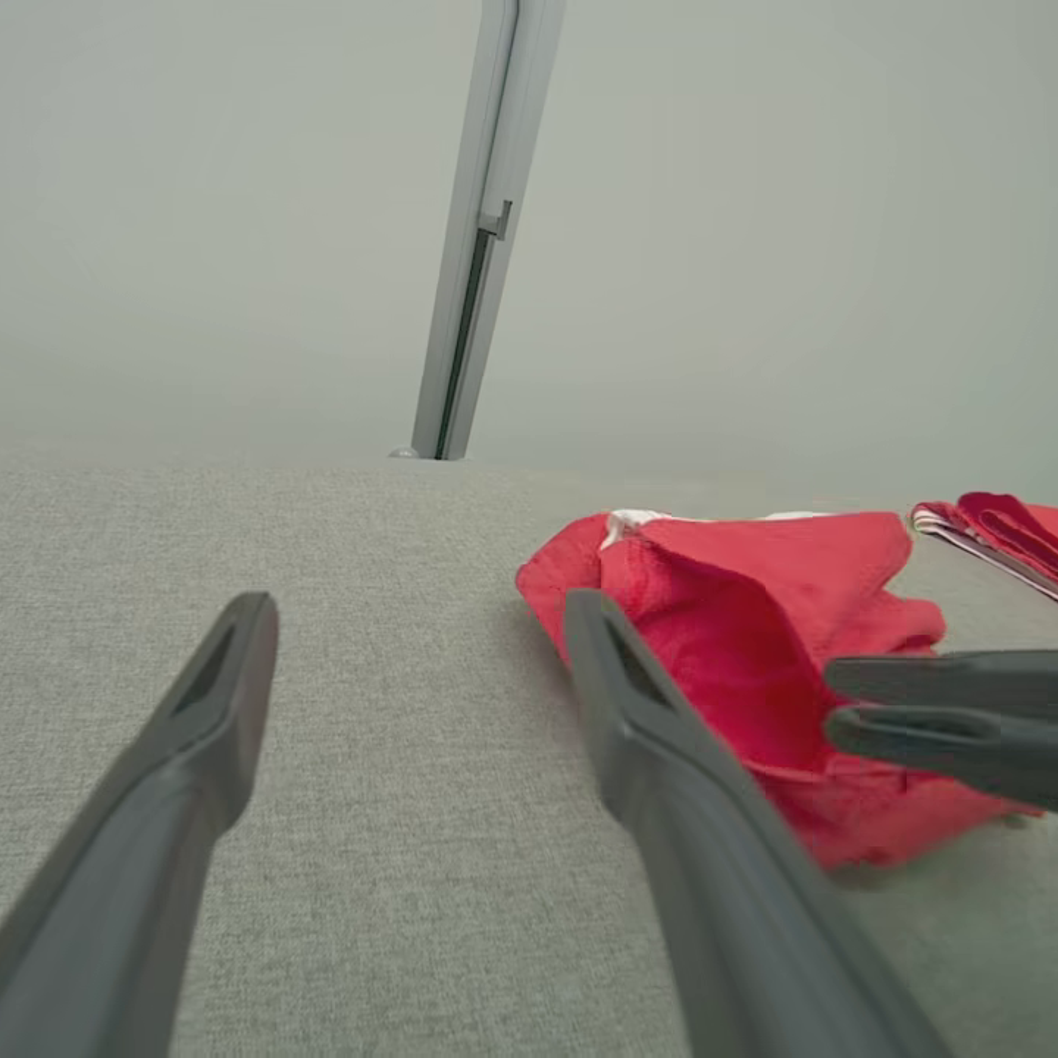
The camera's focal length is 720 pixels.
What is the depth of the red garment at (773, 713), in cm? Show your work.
Actual size ≈ 12.2 cm
Opposite edges: (697, 522), (835, 865)
Size in the image = √((835 − 697)² + (865 − 522)²) = 370 px
Depth = focal length × actual size / size in the image = 720 × 12.2 / 370 = 23.7 cm
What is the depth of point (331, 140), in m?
0.630
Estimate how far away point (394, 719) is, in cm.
25.2
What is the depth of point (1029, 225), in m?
0.770
